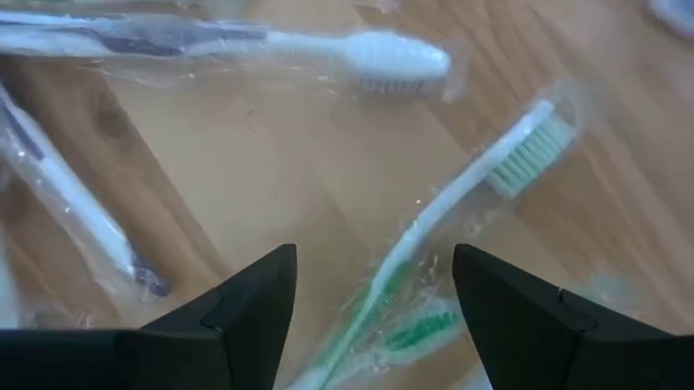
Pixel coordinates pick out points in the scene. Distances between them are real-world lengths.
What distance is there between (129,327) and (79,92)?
0.281 ft

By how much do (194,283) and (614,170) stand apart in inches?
5.60

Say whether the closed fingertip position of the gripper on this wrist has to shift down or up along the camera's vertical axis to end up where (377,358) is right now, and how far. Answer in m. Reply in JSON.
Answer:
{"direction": "down", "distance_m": 0.033}

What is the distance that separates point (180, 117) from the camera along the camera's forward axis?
12.1 cm

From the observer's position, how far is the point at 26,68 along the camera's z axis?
0.415 feet

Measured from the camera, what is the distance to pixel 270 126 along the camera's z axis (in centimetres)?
11.9

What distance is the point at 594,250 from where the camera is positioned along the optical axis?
0.110 metres

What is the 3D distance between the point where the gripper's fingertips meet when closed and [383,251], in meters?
0.006

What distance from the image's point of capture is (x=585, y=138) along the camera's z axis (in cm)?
11.1

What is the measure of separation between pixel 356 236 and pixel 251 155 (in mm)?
45

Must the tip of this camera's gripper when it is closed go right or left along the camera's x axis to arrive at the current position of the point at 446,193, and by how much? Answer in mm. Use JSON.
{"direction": "right", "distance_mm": 20}

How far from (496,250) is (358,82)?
71mm

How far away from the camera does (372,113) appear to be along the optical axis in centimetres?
11.6

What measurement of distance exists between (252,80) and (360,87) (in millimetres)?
37

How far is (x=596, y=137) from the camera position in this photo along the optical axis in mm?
110

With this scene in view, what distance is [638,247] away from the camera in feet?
0.357

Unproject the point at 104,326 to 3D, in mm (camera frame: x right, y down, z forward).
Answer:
(-86, 45, 122)

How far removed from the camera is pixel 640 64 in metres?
0.110

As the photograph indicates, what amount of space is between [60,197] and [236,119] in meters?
0.068

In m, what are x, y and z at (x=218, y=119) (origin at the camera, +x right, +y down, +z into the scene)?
(-0.045, -0.027, 0.120)

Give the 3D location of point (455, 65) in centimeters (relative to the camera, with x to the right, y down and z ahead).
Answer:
(3.5, -4.3, 11.4)

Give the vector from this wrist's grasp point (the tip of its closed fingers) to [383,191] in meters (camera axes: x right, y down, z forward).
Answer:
(0.001, -0.021, 0.006)
